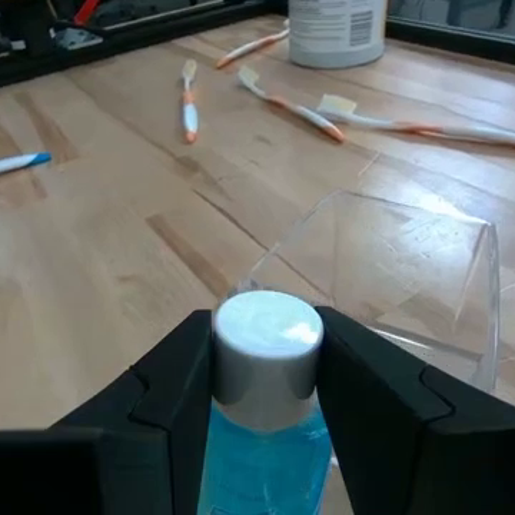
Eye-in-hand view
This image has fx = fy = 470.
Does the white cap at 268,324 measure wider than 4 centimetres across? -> no
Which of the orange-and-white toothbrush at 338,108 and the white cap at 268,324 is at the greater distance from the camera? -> the orange-and-white toothbrush
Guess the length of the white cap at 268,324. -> 2.9 centimetres
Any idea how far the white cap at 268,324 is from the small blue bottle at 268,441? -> 2.6 centimetres
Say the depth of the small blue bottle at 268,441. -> 9.8 centimetres
